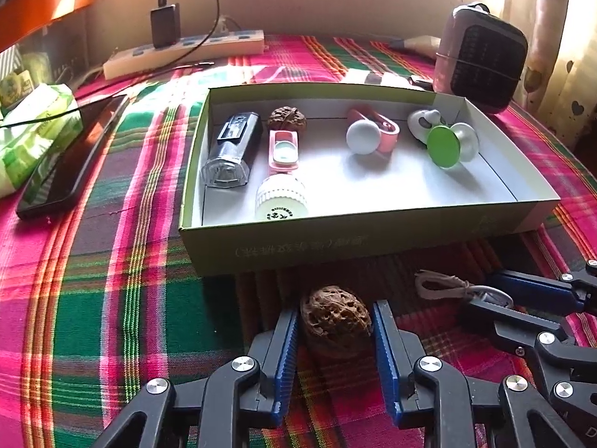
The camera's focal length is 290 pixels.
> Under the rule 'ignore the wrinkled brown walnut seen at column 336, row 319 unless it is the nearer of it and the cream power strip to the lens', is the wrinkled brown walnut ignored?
no
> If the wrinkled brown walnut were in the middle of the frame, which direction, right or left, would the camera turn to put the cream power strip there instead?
left
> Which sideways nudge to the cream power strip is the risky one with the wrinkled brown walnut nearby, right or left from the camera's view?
right
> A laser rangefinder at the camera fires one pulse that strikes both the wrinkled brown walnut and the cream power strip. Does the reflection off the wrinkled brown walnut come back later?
no
